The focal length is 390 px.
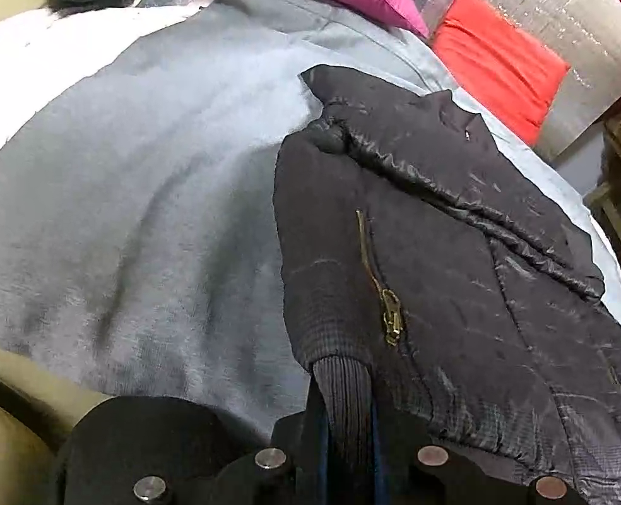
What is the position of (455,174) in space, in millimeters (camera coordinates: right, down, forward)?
(151, -84, 385)

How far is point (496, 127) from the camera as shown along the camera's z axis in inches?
31.34

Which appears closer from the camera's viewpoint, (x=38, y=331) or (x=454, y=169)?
(x=38, y=331)

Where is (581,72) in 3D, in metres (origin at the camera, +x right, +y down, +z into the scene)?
(0.801, -0.574, 0.879)

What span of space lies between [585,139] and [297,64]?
3.581ft

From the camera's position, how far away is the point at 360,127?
1.172ft

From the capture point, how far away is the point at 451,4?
2.885ft

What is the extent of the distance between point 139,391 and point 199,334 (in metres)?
0.053

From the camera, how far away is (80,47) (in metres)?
0.356

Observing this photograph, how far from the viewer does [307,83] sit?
470 millimetres

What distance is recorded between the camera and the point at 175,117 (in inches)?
13.49

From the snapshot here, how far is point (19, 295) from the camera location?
0.620 feet

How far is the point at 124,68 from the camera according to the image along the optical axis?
36.2cm

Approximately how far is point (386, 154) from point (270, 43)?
32.8 cm

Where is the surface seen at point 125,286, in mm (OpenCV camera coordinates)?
(-118, 20, 228)

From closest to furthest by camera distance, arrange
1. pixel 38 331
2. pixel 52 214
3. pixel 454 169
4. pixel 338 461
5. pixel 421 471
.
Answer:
pixel 421 471
pixel 338 461
pixel 38 331
pixel 52 214
pixel 454 169

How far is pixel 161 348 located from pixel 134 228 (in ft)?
0.294

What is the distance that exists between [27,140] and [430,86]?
698 millimetres

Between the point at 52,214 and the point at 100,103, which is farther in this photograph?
the point at 100,103

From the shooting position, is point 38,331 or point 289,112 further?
point 289,112

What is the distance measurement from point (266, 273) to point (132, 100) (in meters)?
0.227

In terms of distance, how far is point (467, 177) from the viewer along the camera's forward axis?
394 mm

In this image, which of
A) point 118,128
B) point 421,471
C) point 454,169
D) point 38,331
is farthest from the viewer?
point 454,169
